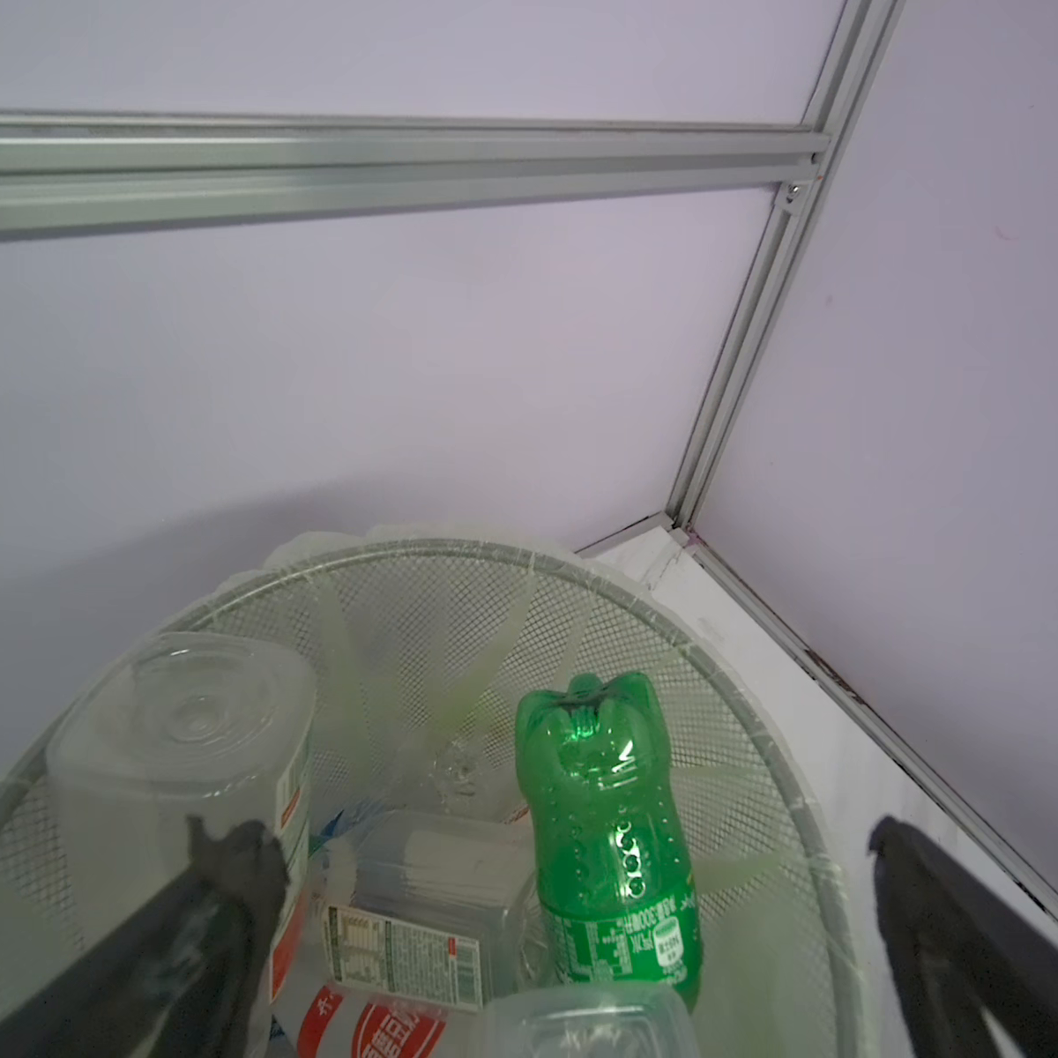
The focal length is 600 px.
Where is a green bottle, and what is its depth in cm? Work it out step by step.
Position in the image: (592, 755)
Edges: (537, 858), (682, 832)
Apparent size = √((682 - 537)² + (858 - 832)²) = 147 px
Physical size ≈ 5.5 cm
Distance from the camera = focal length · physical size / apparent size = 600 · 5.5 / 147 = 22.4 cm
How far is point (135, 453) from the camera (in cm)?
32.6
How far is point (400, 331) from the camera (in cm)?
38.1
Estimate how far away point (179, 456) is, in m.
0.342
